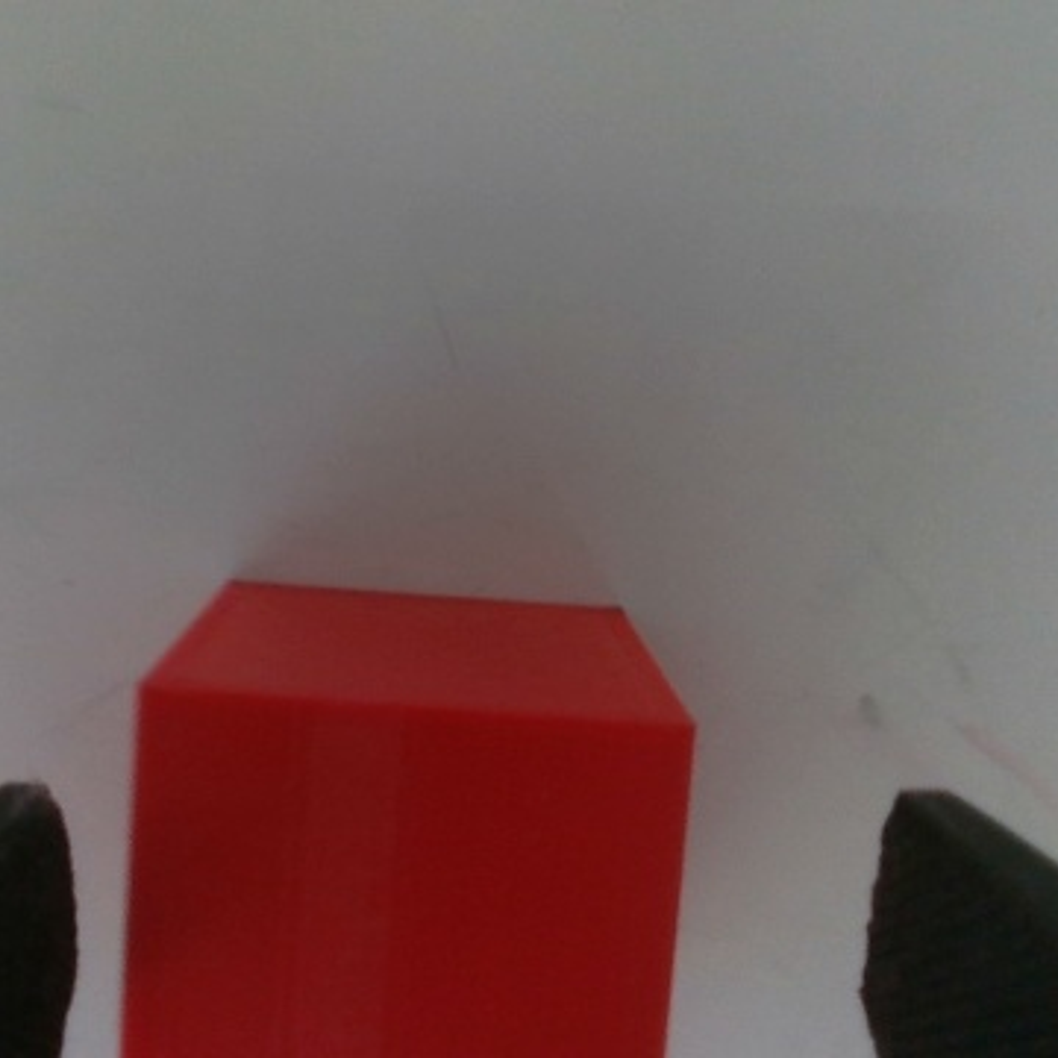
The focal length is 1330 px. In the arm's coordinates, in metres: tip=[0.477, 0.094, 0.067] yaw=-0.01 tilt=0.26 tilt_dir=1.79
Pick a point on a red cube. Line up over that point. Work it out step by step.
Red cube: pixel (407, 824)
Going straight down, the gripper lands at: (474, 883)
Gap right in the picture ~ -0.006 m
Gap up in the picture ~ 0.005 m
Picture right, in the arm's axes = (cos(yaw), sin(yaw)) = (cos(-0.01), sin(-0.01)) = (1.000, -0.010)
Picture up, in the arm's axes = (-sin(yaw), cos(yaw)) = (0.010, 1.000)
Move = gap right * picture right + gap up * picture up = -0.006 * (1.000, -0.010) + 0.005 * (0.010, 1.000) = (-0.006, 0.005) m
Target = tip + move = (0.477, 0.094) + (-0.006, 0.005) = (0.471, 0.099) m
Distance to move = sqrt((-0.006)**2 + 0.005**2) = 0.008 m
Lined up before the move (within 0.02 m)? 0.008 < 0.02, so yes
